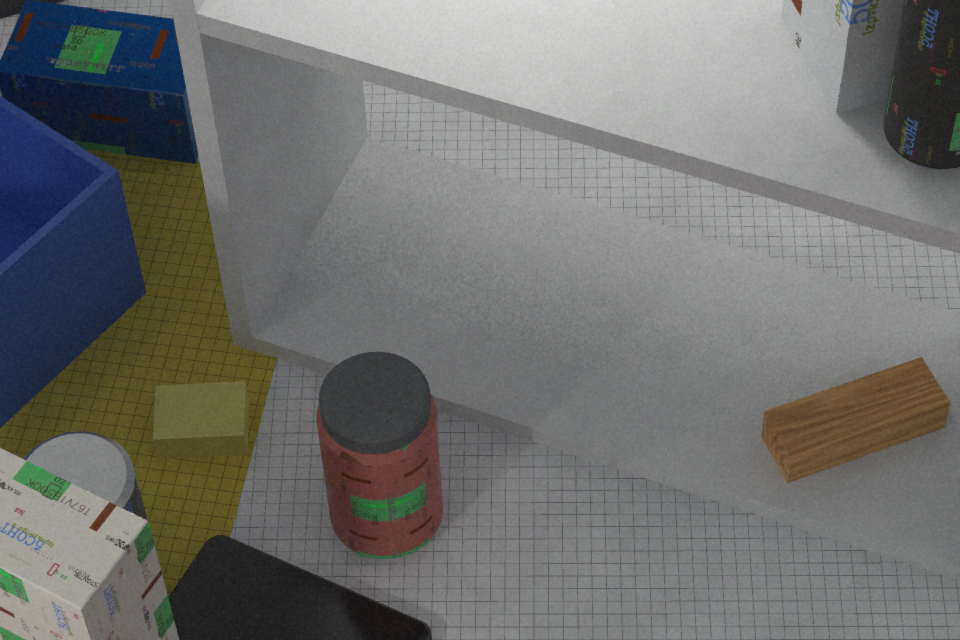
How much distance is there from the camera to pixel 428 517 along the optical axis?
4.433ft

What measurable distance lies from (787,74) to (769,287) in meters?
0.298

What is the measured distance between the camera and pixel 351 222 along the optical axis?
150.5 centimetres

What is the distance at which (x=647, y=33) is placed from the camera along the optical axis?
3.960ft

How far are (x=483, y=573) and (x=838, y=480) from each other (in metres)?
0.216

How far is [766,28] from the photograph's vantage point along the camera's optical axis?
47.52 inches

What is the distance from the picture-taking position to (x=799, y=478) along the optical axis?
137.9 cm

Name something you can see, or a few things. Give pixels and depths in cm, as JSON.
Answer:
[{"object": "jar", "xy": [380, 455], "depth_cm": 128.4}, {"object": "box", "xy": [101, 79], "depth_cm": 151.1}]

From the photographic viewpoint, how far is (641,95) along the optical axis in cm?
118.1

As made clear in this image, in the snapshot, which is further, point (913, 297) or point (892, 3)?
point (913, 297)

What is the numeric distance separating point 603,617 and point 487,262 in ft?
0.846

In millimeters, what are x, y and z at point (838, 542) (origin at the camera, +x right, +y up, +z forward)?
(210, -130, 1370)

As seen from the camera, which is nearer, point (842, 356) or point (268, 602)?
point (268, 602)

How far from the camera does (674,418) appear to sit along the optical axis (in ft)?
4.617

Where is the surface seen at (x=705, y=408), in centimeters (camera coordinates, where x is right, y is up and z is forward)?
(13.6, -5.3, 141.1)

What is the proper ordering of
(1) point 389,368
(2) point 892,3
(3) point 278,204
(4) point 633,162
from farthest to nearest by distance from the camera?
1. (4) point 633,162
2. (3) point 278,204
3. (1) point 389,368
4. (2) point 892,3

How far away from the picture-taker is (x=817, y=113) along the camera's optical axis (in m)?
1.171

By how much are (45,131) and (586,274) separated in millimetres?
346
